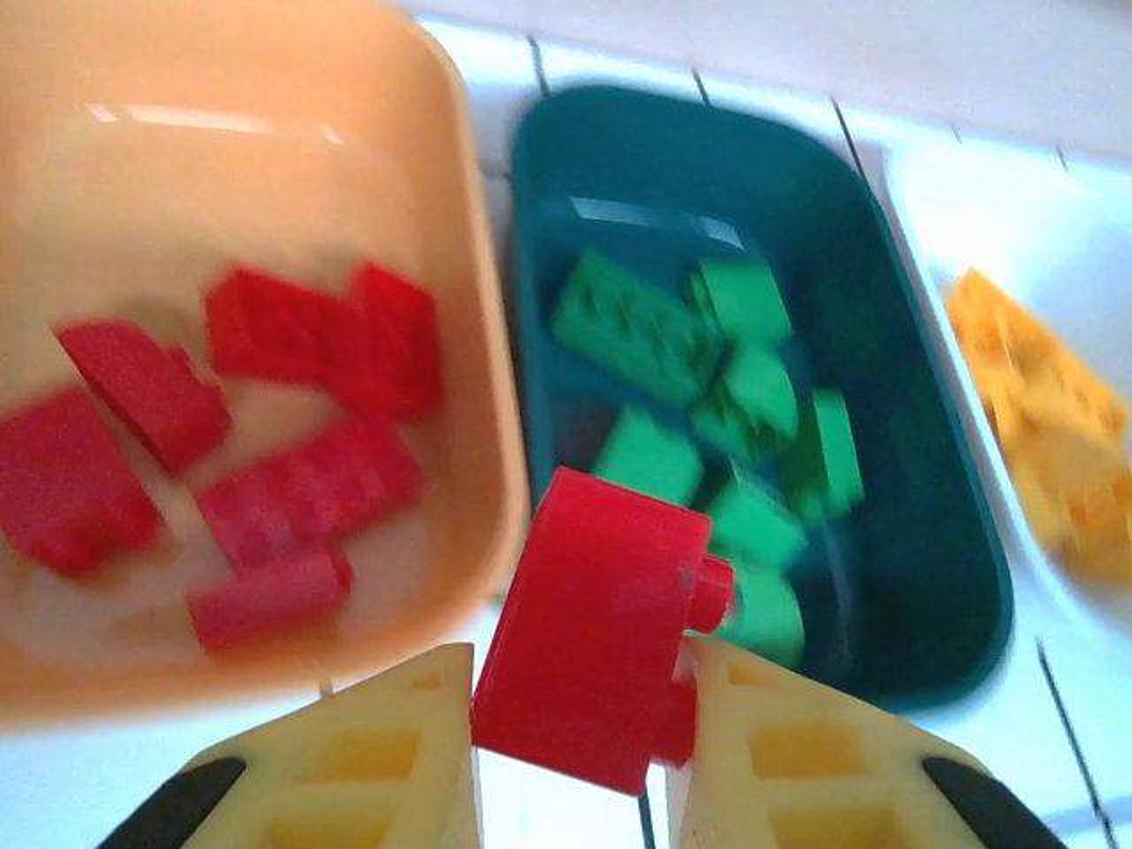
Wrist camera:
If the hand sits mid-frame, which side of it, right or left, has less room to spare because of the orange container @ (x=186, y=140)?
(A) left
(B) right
A

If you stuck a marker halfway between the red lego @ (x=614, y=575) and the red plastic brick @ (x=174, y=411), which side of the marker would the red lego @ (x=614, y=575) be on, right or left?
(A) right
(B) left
A

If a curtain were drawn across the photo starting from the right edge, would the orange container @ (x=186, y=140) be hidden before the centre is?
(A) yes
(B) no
B

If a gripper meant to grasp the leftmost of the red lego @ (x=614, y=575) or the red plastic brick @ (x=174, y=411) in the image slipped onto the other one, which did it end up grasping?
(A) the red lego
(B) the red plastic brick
A

